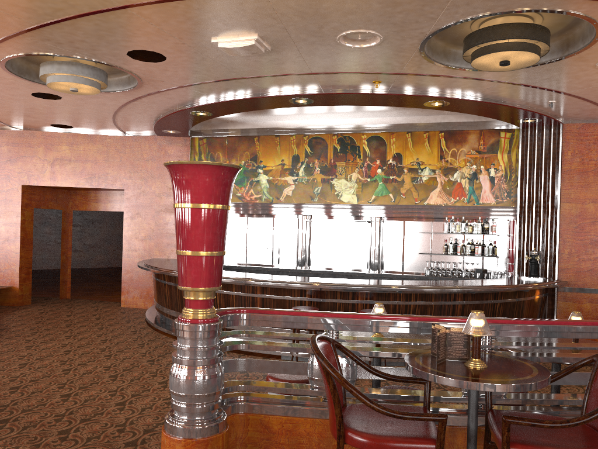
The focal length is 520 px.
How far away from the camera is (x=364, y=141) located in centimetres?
961

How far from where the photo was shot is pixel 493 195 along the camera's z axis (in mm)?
8934

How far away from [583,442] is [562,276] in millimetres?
6844

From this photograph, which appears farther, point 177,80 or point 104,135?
point 104,135

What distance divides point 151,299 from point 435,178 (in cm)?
609

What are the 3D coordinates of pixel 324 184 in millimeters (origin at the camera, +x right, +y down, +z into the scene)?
(482, -896, 9830)

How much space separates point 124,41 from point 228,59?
1112 millimetres

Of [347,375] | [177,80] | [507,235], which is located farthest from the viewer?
[507,235]

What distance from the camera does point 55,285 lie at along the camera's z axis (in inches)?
577

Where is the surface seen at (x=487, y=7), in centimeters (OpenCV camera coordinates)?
(156, -186, 429)

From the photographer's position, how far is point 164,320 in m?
8.69

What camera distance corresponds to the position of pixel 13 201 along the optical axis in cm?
1047

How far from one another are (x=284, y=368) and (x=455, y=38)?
168 inches

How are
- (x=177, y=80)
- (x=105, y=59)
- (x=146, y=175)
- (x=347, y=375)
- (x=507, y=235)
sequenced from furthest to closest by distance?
(x=146, y=175), (x=507, y=235), (x=177, y=80), (x=105, y=59), (x=347, y=375)

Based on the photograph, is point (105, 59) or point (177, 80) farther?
point (177, 80)

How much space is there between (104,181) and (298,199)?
412 centimetres

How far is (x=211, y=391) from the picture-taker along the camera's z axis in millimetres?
2500

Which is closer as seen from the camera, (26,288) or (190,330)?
(190,330)

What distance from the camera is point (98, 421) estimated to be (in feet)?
14.8

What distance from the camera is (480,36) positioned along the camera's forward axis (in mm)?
4883

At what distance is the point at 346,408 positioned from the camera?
2.53 meters

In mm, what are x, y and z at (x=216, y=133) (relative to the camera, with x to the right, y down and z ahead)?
(-1651, -1984, 10419)

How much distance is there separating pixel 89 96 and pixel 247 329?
13.7 ft
